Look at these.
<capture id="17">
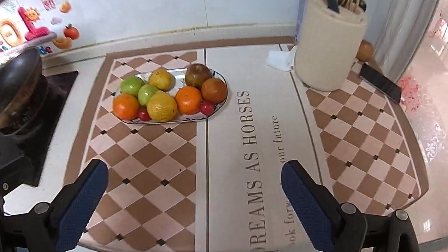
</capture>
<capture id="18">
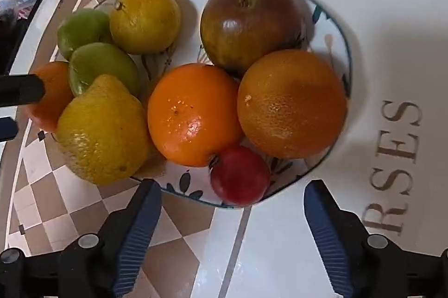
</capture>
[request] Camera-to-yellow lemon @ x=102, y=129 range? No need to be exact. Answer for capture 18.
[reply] About 152 millimetres.
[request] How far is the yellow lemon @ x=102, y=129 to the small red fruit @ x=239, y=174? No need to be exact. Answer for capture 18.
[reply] About 81 millimetres.
